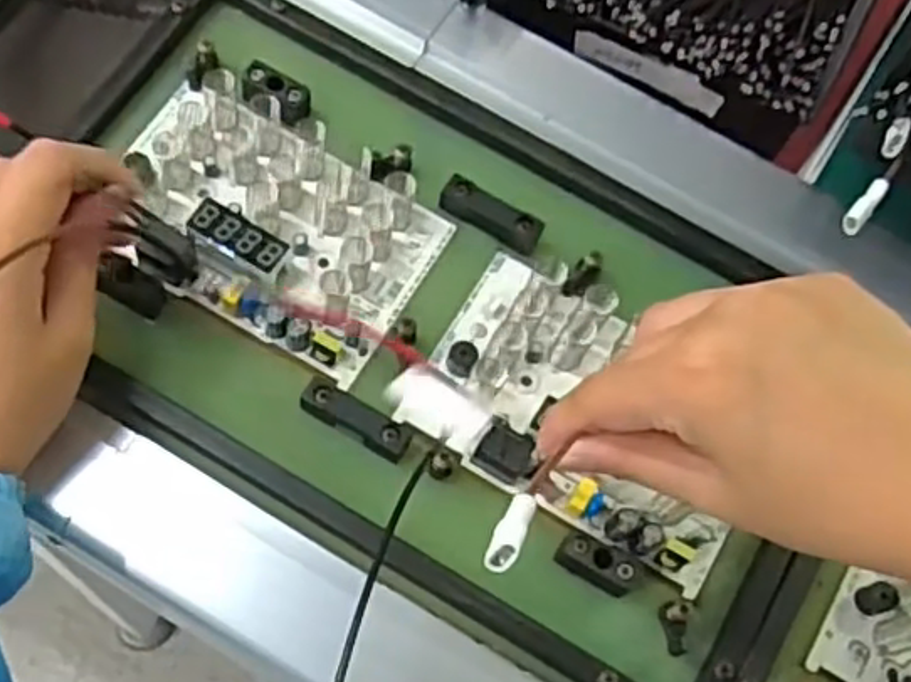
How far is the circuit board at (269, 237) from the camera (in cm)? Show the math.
Endpoints: (140, 132), (401, 320)
True size ≈ 13.5 cm
Size in the image = √((401 − 140)² + (320 − 132)²) = 322 px
Focal length ≈ 1000 px
Distance = focal length × true size ÷ size in the image = 1000 × 13.5 ÷ 322 = 41.9 cm
